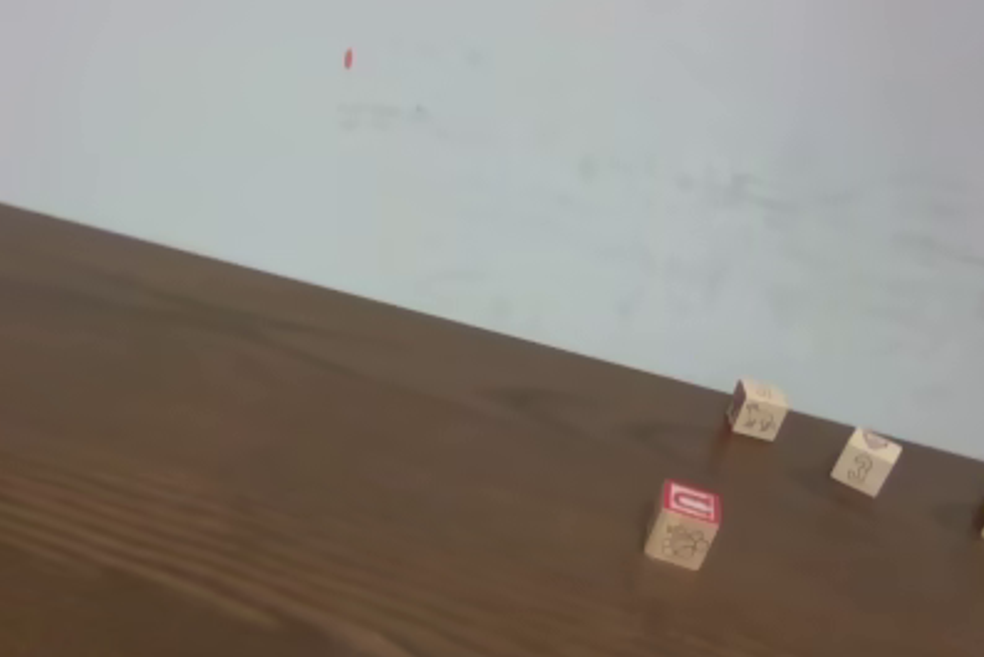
[request] I'm curious how wide the block seen at (685, 529) is. (Unit: centimeters) No need to be exact. Reply in plain English.
[reply] Approximately 3 cm.
